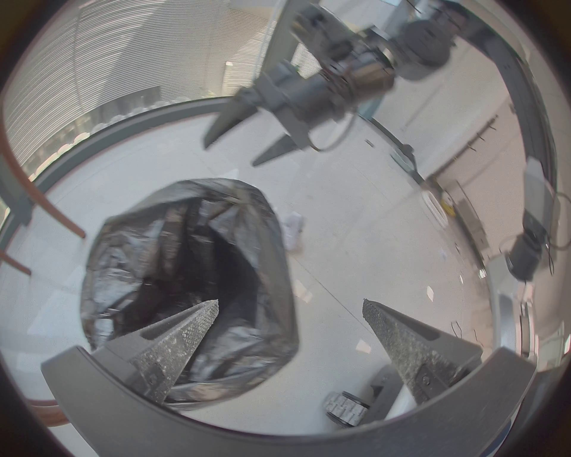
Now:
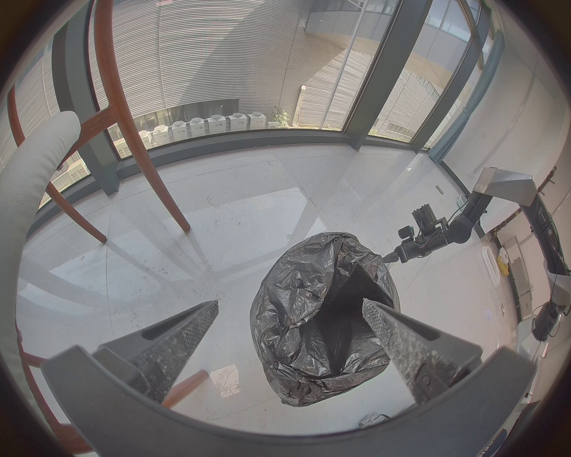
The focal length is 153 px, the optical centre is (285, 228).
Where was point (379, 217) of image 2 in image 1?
[297, 174]
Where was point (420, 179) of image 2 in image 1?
[348, 134]
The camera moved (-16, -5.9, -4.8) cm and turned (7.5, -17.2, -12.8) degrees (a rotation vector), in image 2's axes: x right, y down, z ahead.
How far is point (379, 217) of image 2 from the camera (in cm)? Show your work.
Same point in image 1: (297, 174)
Lens distortion: too large to triangulate
Depth ~ 65.7 cm
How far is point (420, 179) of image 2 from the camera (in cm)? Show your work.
Same point in image 1: (348, 134)
Lens distortion: too large to triangulate
Depth ~ 102.0 cm
